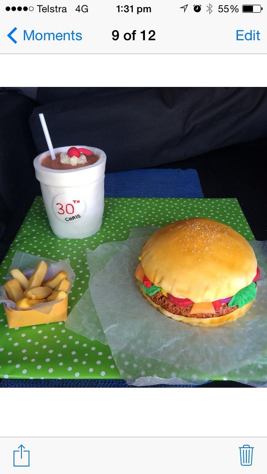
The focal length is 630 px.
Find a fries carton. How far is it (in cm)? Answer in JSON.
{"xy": [37, 315], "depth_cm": 110.5}
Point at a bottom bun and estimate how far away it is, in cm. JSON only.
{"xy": [202, 320], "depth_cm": 111.7}
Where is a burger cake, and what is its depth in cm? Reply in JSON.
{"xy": [198, 272], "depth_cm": 108.9}
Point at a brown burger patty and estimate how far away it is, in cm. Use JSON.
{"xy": [187, 309], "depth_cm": 111.4}
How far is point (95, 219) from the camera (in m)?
1.359
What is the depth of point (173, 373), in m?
1.037
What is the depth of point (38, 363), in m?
1.060
